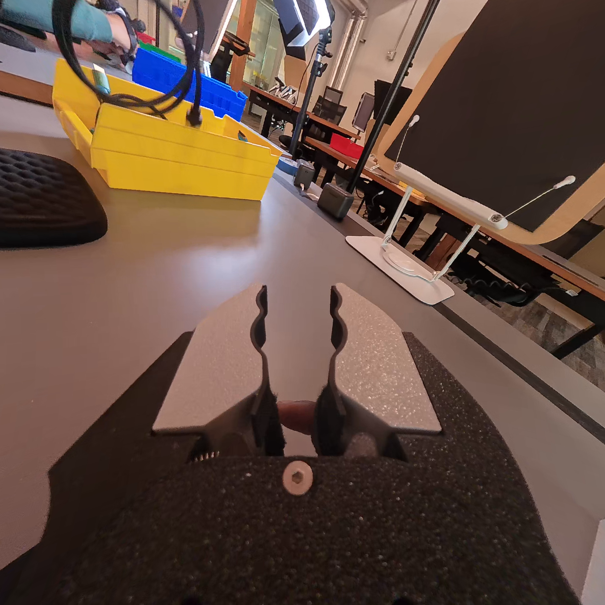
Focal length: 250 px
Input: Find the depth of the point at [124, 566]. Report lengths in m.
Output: Maybe 0.039 m.
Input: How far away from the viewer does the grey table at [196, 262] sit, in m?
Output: It's 0.299 m away.
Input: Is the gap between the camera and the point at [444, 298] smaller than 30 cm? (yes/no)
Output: no
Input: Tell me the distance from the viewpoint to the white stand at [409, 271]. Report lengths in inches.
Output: Roughly 20.6 in.
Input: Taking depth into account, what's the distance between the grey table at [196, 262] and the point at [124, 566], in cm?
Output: Roughly 29.1 cm.
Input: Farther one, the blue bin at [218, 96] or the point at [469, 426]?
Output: The blue bin at [218, 96] sits farther back.
